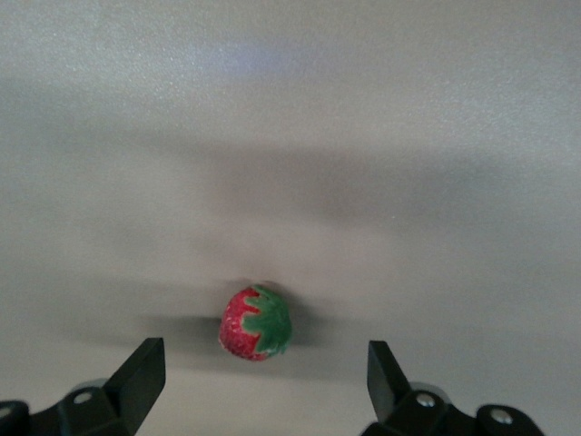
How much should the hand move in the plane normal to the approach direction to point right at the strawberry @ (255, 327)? left: 0.4 cm / up: 1.9 cm
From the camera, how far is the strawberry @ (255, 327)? 14.1 cm
